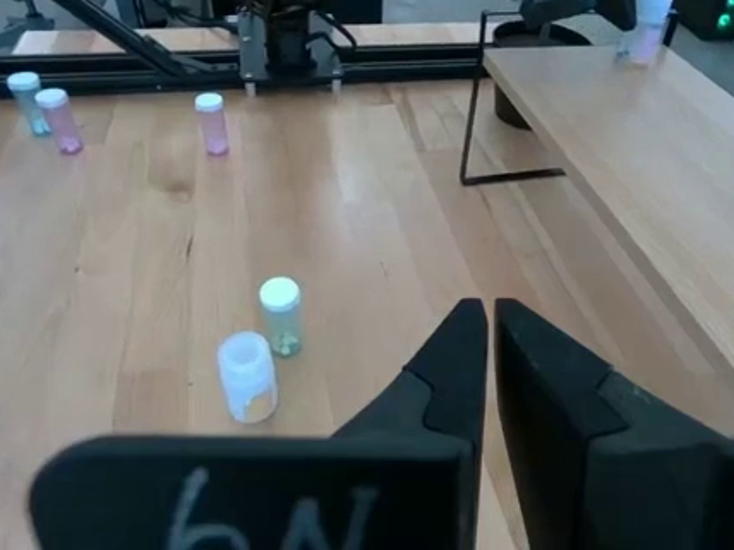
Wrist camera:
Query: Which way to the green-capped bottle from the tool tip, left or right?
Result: left
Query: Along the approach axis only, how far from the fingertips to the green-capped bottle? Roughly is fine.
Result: Close to 24 cm.
